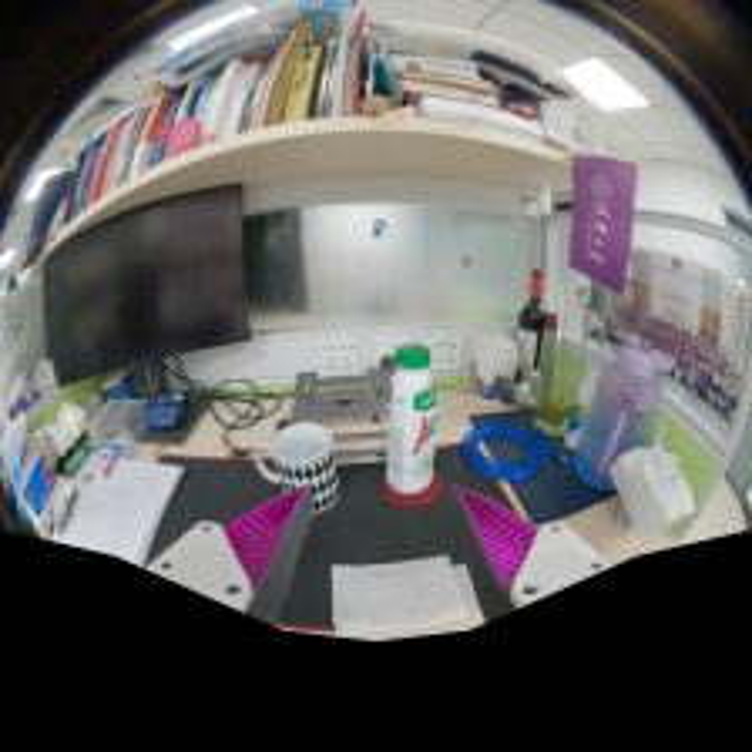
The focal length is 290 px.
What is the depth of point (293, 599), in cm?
23.4
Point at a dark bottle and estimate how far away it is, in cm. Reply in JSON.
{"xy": [532, 320], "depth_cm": 57.2}
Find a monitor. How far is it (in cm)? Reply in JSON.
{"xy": [166, 276], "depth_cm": 43.0}
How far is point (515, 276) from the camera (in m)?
0.627
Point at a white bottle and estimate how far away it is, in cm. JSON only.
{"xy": [414, 411], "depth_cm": 33.5}
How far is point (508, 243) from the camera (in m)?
0.590
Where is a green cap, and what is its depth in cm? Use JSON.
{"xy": [407, 357], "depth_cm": 32.1}
